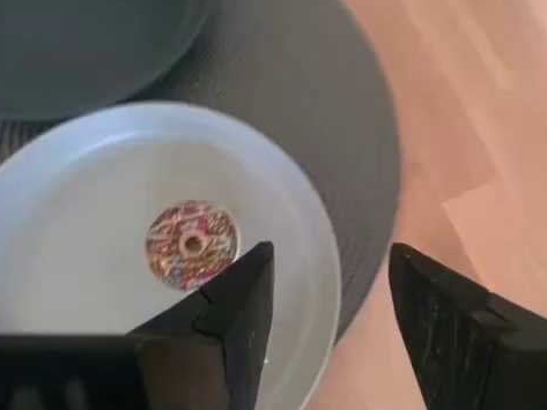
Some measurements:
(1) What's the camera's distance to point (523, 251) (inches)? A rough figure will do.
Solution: 9 inches.
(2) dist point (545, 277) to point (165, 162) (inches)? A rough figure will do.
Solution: 9 inches.
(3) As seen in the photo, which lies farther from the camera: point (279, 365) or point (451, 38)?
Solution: Point (451, 38).
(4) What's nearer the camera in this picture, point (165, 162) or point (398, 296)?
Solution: Point (398, 296).
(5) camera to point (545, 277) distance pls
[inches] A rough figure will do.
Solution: 8 inches.
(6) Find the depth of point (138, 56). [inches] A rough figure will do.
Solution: 10 inches.
